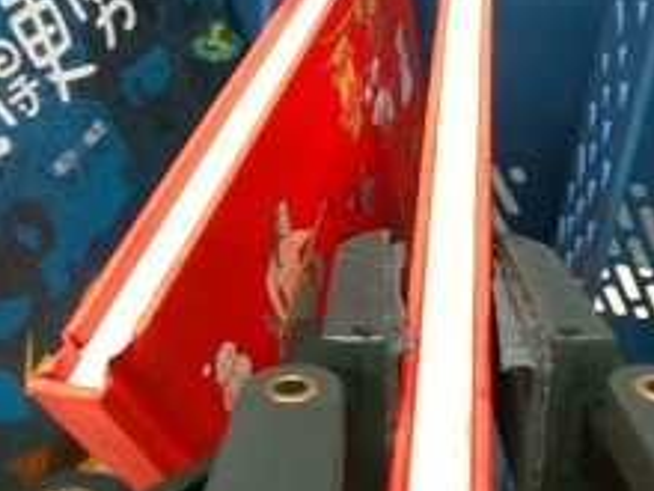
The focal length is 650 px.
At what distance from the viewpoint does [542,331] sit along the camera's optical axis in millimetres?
75

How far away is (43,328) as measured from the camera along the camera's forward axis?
0.179 meters

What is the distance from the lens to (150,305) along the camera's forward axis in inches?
3.47

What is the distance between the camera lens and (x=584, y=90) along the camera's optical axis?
0.228 metres

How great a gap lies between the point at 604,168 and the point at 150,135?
138 mm

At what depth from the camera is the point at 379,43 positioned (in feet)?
0.584

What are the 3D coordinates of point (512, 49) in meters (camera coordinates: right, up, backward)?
(0.067, 0.070, -0.225)

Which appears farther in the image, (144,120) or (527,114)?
(527,114)

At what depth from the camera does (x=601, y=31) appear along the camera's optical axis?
0.211 m

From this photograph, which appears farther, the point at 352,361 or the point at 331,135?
the point at 331,135

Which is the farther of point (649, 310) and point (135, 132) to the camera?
point (649, 310)

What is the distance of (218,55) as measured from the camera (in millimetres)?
242

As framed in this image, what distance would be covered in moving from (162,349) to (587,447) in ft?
0.184

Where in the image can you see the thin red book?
(441,257)

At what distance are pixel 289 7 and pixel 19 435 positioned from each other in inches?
5.07

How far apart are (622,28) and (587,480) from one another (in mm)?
136

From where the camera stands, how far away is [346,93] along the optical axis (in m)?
0.153

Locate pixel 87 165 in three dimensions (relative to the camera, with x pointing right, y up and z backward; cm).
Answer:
(-6.7, 2.3, -19.0)
